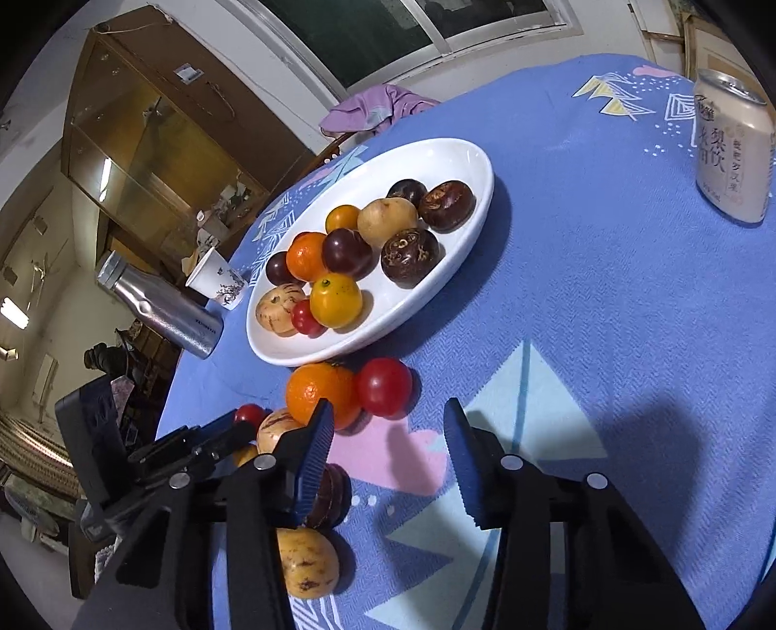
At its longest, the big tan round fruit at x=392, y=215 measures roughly 4.3 cm.
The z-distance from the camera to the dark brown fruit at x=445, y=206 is 18.8 cm.
